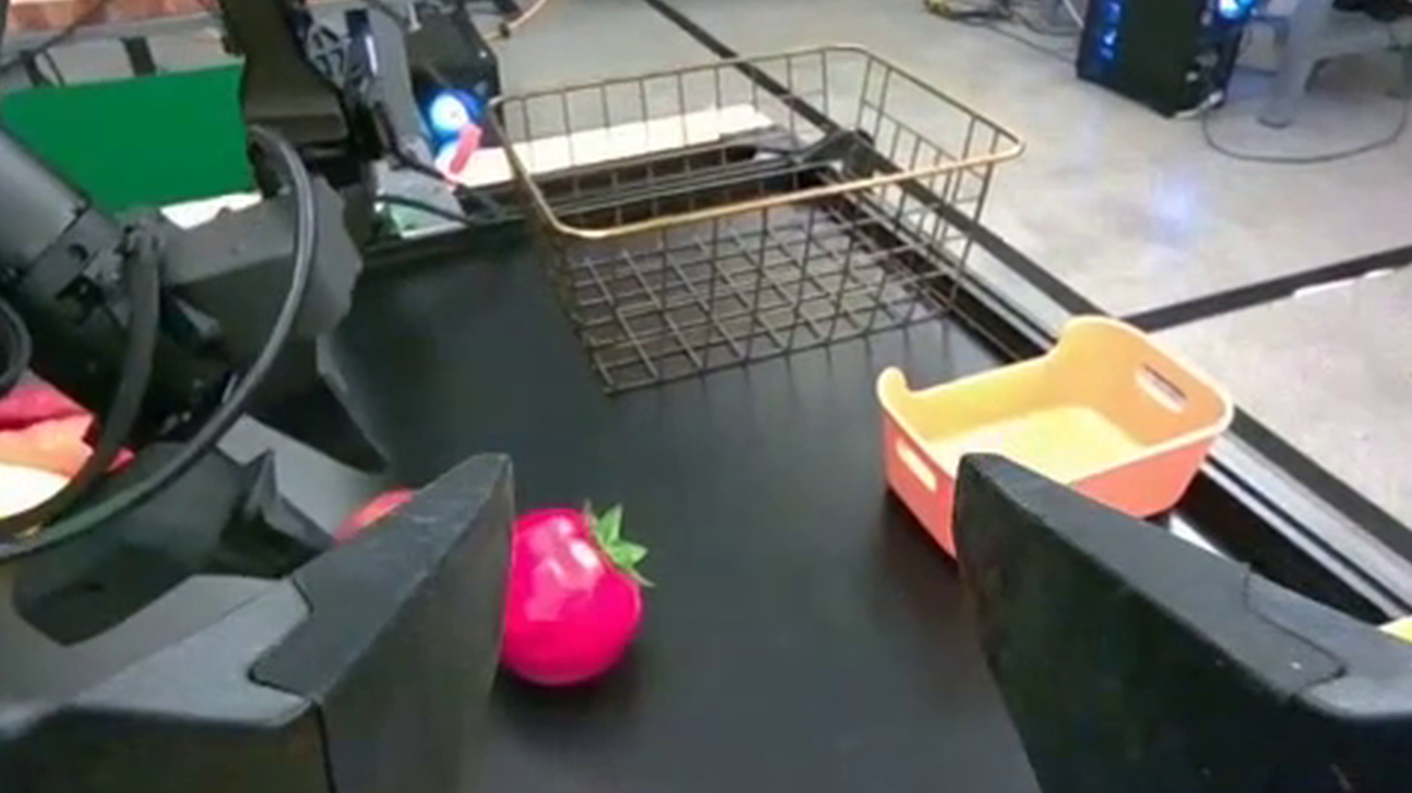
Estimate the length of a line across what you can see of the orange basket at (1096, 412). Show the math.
True span ≈ 16.3 cm
Edges: (886, 458), (1227, 396)
Apparent span = √((1227 - 886)² + (458 - 396)²) = 347 px
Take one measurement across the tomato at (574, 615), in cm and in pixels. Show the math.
True span ≈ 6.7 cm
Edges: (574, 510), (574, 682)
Apparent span = 682 - 510 = 172 px
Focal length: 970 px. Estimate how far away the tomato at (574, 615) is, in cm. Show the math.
Depth = focal length × true span / apparent span = 970 × 6.7 / 172 = 37.8 cm
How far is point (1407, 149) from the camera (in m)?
2.761
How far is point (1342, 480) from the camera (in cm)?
166.5
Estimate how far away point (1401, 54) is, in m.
3.280
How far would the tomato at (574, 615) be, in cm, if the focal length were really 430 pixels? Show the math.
Depth = focal length × true span / apparent span = 430 × 6.7 / 172 = 16.8 cm
